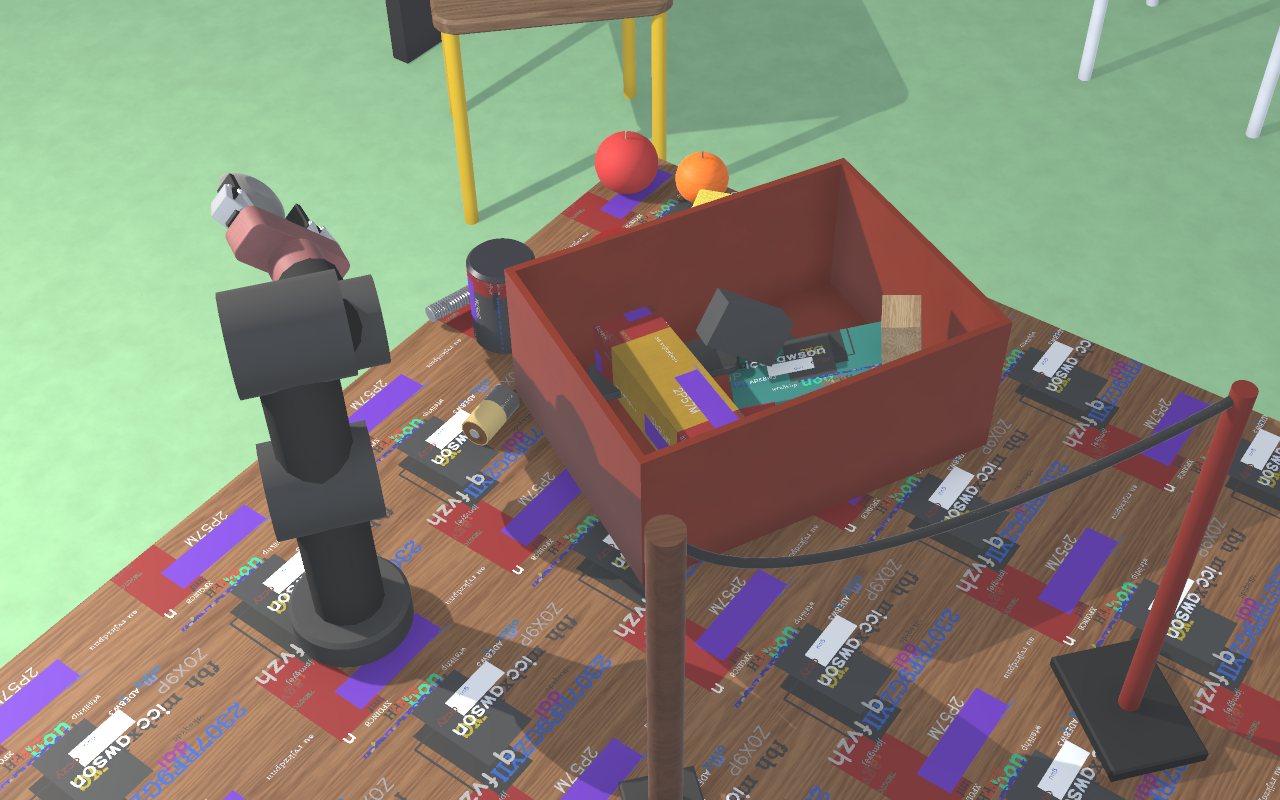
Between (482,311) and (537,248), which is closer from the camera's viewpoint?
(482,311)

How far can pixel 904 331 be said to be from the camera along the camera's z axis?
1510 mm

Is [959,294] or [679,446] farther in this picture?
[959,294]

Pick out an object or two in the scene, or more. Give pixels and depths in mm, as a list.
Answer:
- box [659, 378]: 1518 mm
- battery [490, 415]: 1592 mm

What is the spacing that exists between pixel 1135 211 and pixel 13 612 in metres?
2.19

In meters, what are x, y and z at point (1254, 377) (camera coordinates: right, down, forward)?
(1.089, -0.040, 2.735)

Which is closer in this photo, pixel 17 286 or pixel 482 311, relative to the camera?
pixel 482 311

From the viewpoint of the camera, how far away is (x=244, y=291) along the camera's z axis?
1.18 metres

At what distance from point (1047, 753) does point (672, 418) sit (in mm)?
454

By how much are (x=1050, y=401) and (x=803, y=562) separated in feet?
2.11

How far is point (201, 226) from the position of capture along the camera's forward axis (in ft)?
10.09

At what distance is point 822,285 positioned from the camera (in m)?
1.77

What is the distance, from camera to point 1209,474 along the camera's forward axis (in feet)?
3.72

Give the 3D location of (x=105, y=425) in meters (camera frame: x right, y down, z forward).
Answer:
(-0.930, 0.044, 2.683)

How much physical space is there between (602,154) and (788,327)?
43.1 cm

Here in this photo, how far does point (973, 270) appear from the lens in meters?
2.95

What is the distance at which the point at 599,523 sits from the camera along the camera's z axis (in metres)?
1.53

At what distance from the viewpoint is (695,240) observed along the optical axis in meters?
1.63
